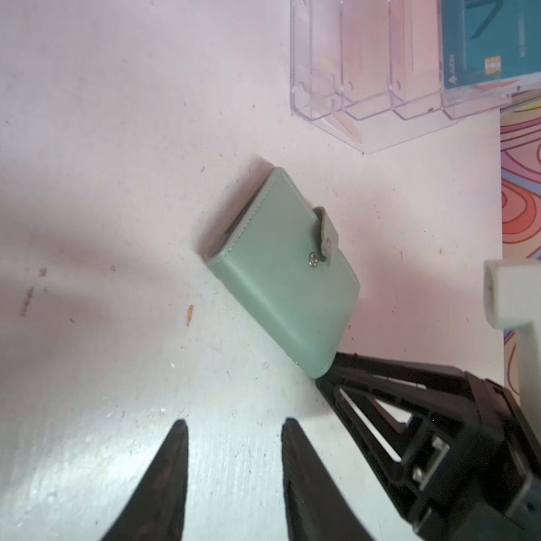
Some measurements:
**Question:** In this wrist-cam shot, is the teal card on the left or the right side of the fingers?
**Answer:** right

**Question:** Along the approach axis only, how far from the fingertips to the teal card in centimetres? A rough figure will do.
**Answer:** 17 cm

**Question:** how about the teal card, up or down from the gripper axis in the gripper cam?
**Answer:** up

